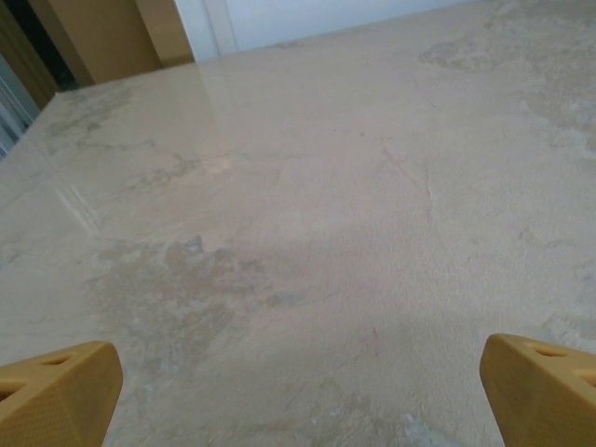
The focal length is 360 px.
Using depth, how far is the spot at pixel column 144, row 109 from the spot at pixel column 381, row 129? [inches] 10.6 in.
Estimate how far from the lens the spot at pixel column 535, row 71 is. [inches] 12.7 in.
Is the spot at pixel column 381, row 129 less than 20 in out from the lens? Yep.
As seen in the photo, which lies farther from the camera: the spot at pixel column 144, row 109 or the spot at pixel column 493, row 120? The spot at pixel column 144, row 109.
Which one is more in the foreground, the spot at pixel column 322, row 131 or the spot at pixel column 384, row 328? The spot at pixel column 384, row 328.
